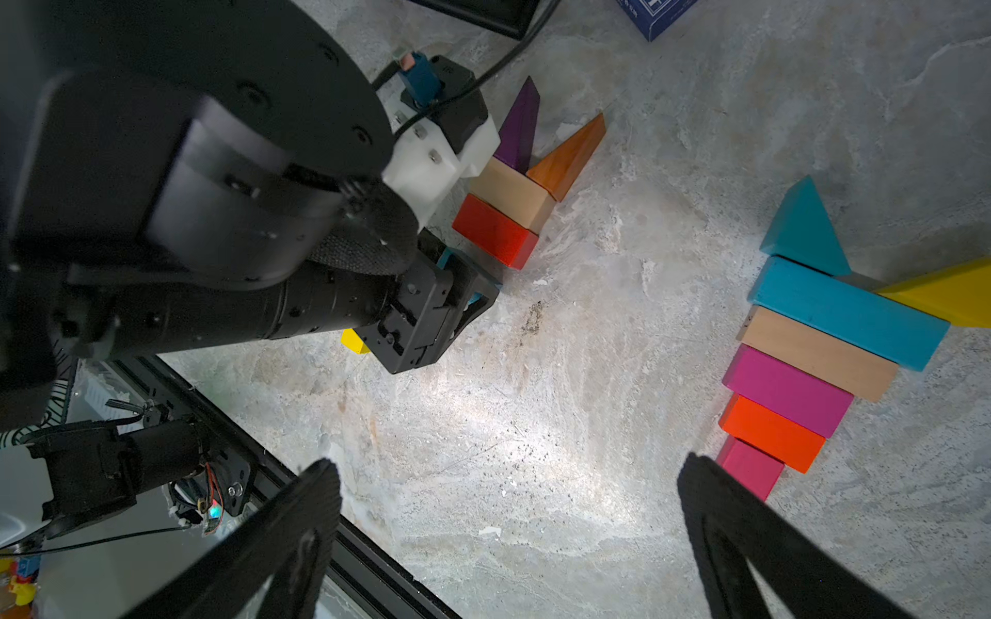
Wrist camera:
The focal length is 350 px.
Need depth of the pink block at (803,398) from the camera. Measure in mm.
~212 millimetres

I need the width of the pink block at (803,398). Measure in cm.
~2.8 centimetres

